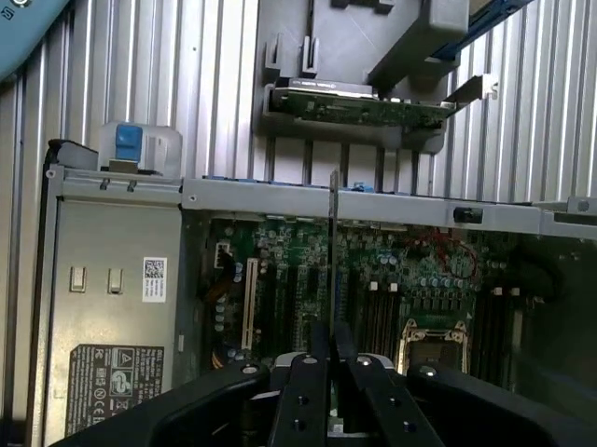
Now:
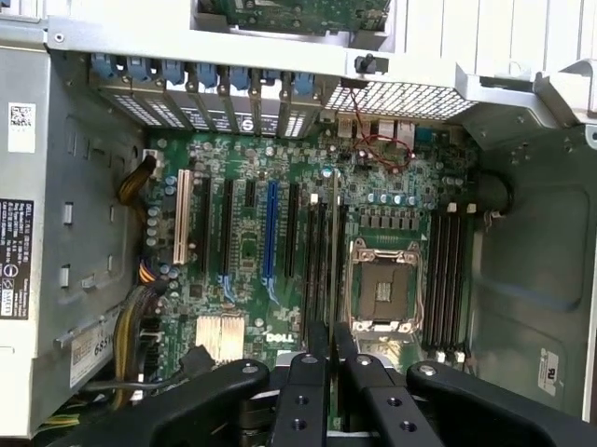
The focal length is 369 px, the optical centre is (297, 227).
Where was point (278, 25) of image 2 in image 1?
[342, 119]
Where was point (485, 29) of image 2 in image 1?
[525, 116]
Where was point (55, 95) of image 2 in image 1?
[181, 244]
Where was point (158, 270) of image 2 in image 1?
[226, 355]
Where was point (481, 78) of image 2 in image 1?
[556, 214]
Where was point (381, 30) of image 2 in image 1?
[438, 127]
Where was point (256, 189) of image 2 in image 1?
[318, 274]
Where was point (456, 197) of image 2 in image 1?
[500, 280]
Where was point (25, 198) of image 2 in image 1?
[157, 345]
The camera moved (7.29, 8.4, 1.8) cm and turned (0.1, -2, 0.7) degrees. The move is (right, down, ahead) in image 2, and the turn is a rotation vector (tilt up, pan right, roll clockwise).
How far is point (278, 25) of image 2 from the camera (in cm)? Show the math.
In image 1: (342, 119)
Lens distortion: small
Corrected for the turn = (342, 119) rotated by (-0.1, 2, -0.7) degrees = (354, 119)
Disparity in y = 119 − 25 = 94 px
Pixels from centre = 119 − 227 = -108 px
Depth = (focal length × move down − pixels from centre × move ahead) ÷ disparity = (369 × 8.4 − (-108) × 1.8) ÷ 94 = (3099.6 − (-194.4)) ÷ 94 = 3294 ÷ 94 = 35.0 cm
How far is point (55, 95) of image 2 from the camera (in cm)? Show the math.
In image 1: (181, 244)
Lens distortion: small
Corrected for the turn = (181, 244) rotated by (-0.1, 2, -0.7) degrees = (195, 246)
Disparity in y = 246 − 95 = 151 px
Pixels from centre = 246 − 227 = 19 px
Depth = (focal length × move down − pixels from centre × move ahead) ÷ disparity = (369 × 8.4 − 19 × 1.8) ÷ 151 = (3099.6 − 34.2) ÷ 151 = 3065.4 ÷ 151 = 20.3 cm
